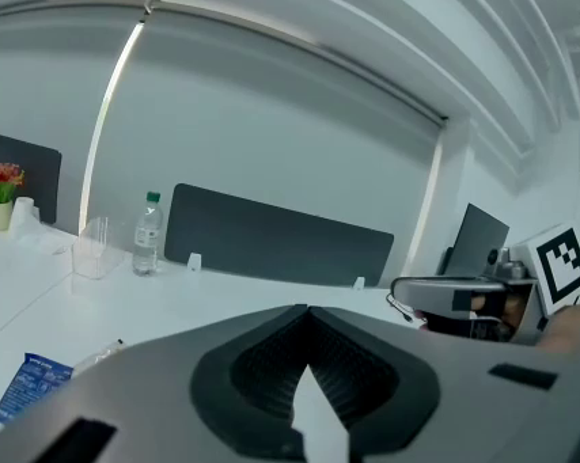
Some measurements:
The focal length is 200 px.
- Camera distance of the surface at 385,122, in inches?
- I'd estimate 36.7 inches.
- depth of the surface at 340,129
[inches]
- Depth: 35.0 inches.
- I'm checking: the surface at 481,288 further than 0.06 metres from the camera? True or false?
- True.
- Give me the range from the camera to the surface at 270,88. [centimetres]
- It's 77.5 centimetres away.
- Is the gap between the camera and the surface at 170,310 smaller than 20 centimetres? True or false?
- False.
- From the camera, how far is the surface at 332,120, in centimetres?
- It's 86.9 centimetres away.
